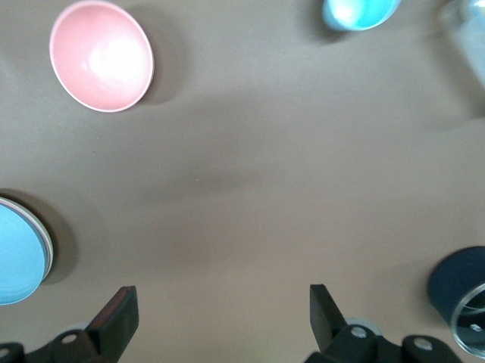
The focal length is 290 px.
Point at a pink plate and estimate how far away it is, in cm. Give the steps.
Location: (101, 56)
Opposite edges: (58, 77), (144, 34)
Span in the image = √((144 - 58)² + (77 - 34)²) = 96 px
Physical span ≈ 13.3 cm
Distance = focal length × physical span / span in the image = 290 × 13.3 / 96 = 40.2 cm
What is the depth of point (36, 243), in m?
0.516
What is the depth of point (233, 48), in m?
0.423
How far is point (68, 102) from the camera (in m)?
0.457
